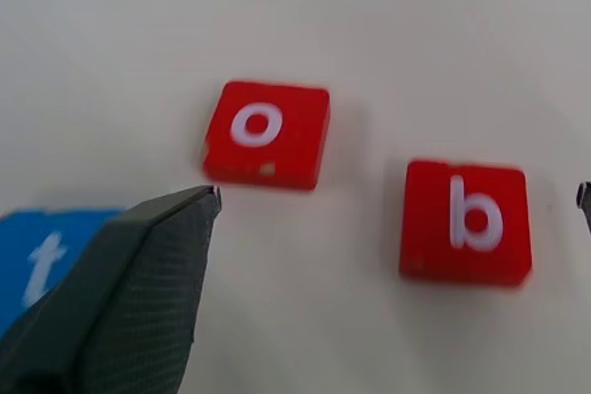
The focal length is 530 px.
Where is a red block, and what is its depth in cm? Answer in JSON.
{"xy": [465, 228], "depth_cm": 13.3}
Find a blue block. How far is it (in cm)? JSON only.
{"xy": [32, 248], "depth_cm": 12.3}
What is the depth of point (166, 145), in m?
0.154
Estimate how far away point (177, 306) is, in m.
0.081
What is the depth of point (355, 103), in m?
0.164
